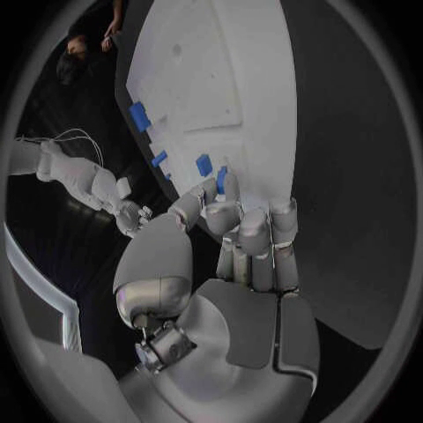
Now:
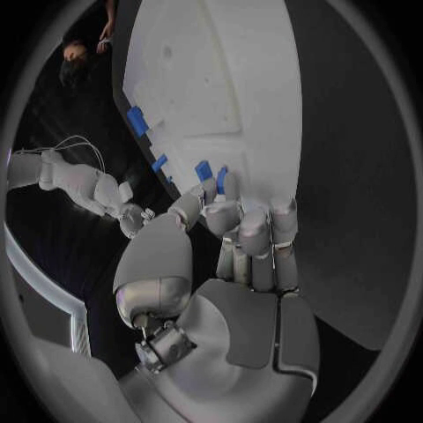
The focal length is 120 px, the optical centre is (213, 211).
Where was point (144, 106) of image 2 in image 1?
[148, 102]
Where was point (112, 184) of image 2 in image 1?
[110, 179]
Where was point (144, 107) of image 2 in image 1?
[148, 102]
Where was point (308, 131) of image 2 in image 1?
[304, 124]
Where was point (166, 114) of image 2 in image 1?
[170, 108]
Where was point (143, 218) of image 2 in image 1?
[140, 215]
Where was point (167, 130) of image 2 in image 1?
[169, 126]
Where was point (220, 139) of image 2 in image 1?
[221, 133]
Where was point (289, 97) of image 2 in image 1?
[286, 93]
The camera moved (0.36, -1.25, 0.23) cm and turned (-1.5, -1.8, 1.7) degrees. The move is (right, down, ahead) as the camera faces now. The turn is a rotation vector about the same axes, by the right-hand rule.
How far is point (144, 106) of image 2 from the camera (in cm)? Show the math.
Match in image 1: (148, 102)
Lens distortion: too large to triangulate
Depth by eye: about 17.5 cm
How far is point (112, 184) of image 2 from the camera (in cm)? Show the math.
Match in image 1: (110, 179)
Lens distortion: too large to triangulate
Depth by eye: about 29.7 cm
